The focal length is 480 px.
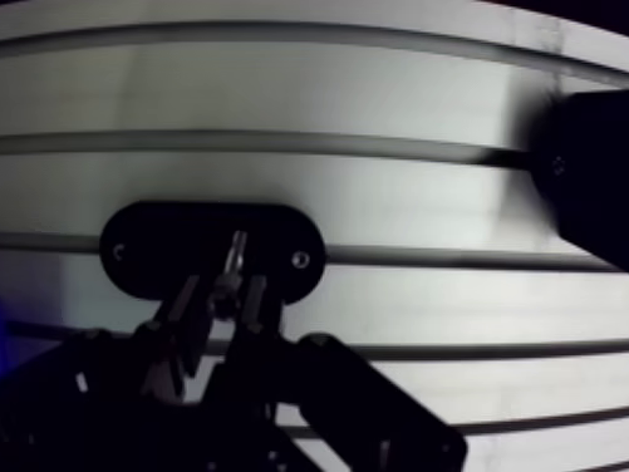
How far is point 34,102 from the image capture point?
19.9 cm

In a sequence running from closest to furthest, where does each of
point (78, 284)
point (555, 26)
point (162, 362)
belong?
point (162, 362) < point (555, 26) < point (78, 284)

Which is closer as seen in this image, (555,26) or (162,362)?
(162,362)

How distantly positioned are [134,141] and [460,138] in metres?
0.151

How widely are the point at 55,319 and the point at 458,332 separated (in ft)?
0.687

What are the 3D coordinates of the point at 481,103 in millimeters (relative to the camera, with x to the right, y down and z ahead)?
(77, -61, 206)

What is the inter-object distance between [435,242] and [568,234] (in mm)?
68

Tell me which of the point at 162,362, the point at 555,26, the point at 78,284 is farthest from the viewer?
the point at 78,284

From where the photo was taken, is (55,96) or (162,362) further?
(55,96)

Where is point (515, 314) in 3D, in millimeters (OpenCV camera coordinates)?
(104, 40, 231)

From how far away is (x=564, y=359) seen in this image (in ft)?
0.784

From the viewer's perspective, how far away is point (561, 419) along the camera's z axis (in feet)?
0.836

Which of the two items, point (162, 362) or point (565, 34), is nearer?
point (162, 362)

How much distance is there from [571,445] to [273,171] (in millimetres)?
248

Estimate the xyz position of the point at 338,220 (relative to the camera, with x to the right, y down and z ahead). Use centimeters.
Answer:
(1.1, -0.7, 21.8)

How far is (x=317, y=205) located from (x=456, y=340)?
0.324 ft

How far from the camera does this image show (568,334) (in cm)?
23.5

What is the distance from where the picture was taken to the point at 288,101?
0.205 meters

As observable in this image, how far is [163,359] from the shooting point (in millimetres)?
122

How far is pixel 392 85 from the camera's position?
20.4 centimetres

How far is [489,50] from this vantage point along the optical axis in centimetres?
20.7

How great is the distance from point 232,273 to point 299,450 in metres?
0.100

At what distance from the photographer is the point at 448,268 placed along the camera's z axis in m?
0.226
